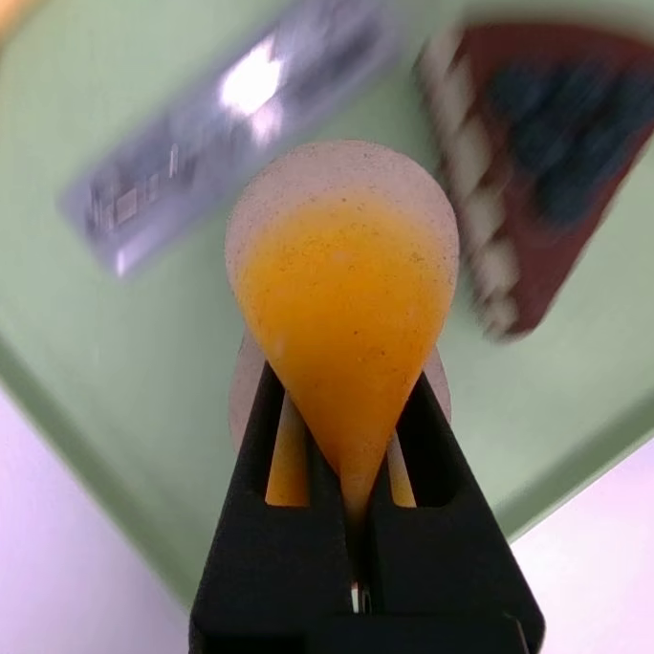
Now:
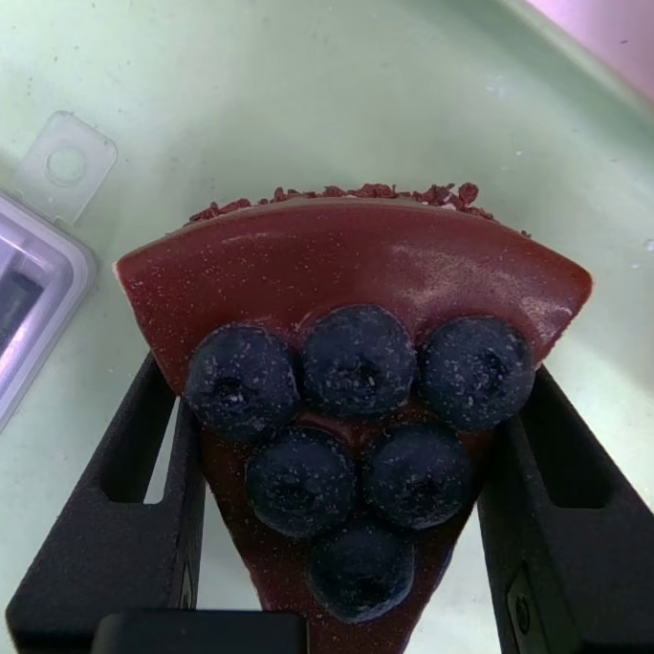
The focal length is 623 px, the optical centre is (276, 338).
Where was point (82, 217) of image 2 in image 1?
[395, 23]
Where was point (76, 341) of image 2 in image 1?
[364, 99]
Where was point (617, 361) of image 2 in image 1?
out of view
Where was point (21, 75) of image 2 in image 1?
out of view
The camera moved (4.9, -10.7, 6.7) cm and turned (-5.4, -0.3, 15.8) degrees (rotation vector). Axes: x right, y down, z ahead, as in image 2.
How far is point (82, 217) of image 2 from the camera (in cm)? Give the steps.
Match in image 1: (395, 23)
Lens distortion: small
With the camera's turn undone = (395, 23) rotated by (5.4, 0.3, -15.8) degrees = (301, -77)
Disparity in y = -77 - 217 = -294 px
Pixels from centre = -77 - 338 = -415 px
Depth = (focal length * move down - pixels from centre * move ahead) / disparity = (623 * (-10.7) - (-415) * 6.7) / (-294) = (-6666.1 - (-2780.5)) / (-294) = -3885.6 / (-294) = 13.2 cm
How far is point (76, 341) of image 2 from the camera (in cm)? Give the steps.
Match in image 1: (364, 99)
Lens distortion: small
With the camera's turn undone = (364, 99) rotated by (5.4, 0.3, -15.8) degrees = (291, 13)
Disparity in y = 13 - 341 = -328 px
Pixels from centre = 13 - 338 = -325 px
Depth = (focal length * move down - pixels from centre * move ahead) / disparity = (623 * (-10.7) - (-325) * 6.7) / (-328) = (-6666.1 - (-2177.5)) / (-328) = -4488.6 / (-328) = 13.7 cm
